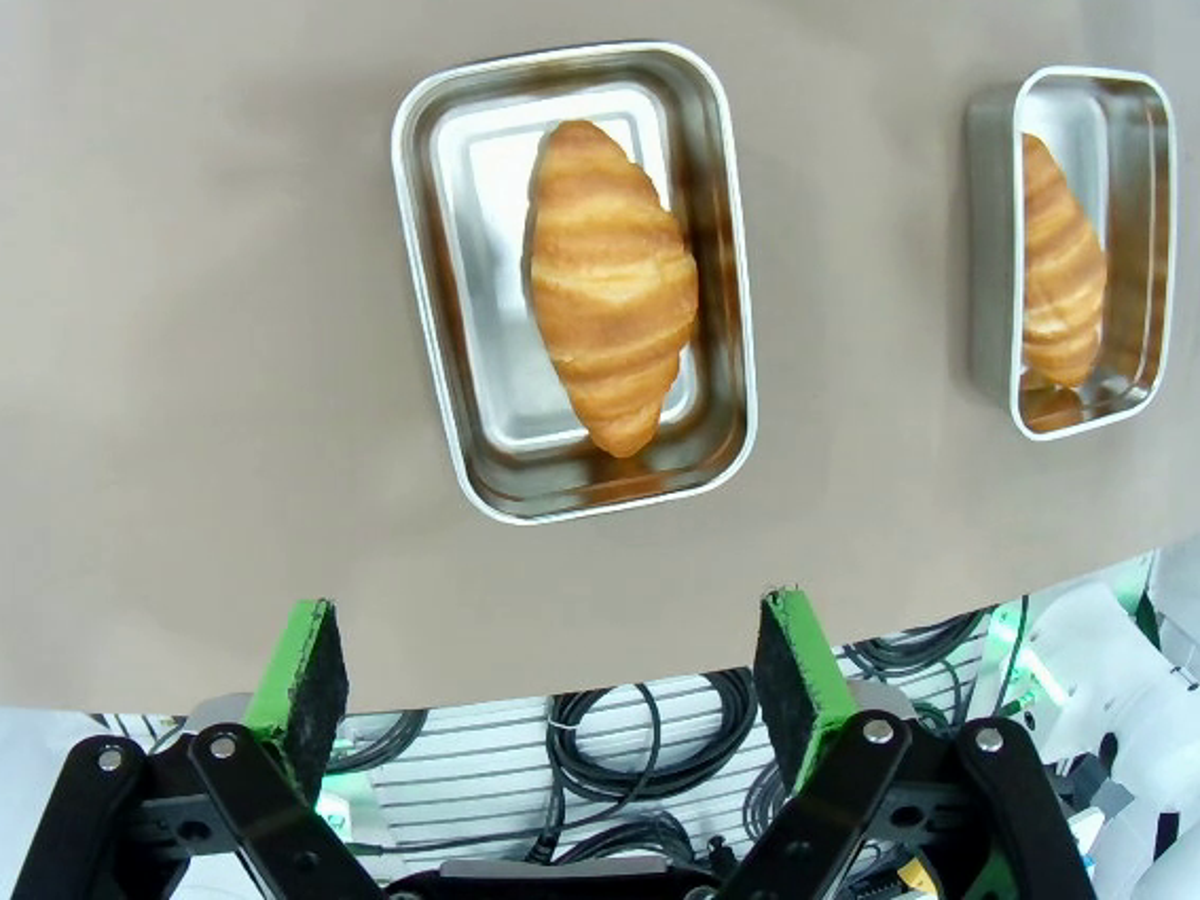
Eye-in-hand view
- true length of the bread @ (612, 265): 14 cm
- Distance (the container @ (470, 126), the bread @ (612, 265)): 9 cm
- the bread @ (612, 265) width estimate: 7 cm
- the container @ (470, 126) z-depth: 31 cm
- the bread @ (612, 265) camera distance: 29 cm
